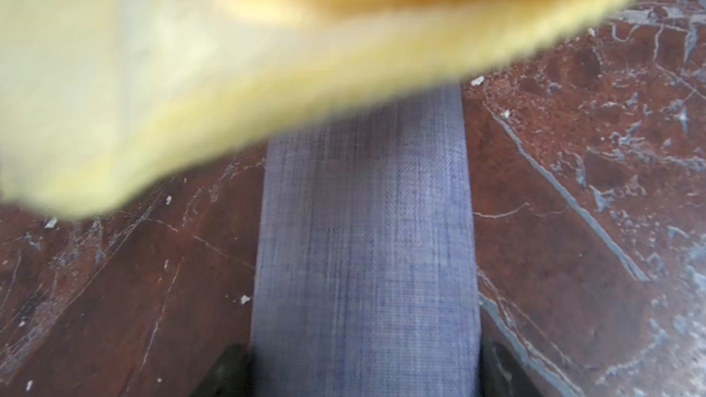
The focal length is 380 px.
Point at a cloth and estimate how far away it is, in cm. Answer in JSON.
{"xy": [365, 335], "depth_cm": 8.5}
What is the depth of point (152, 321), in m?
0.149
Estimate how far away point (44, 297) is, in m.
0.168
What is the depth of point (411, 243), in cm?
9.1
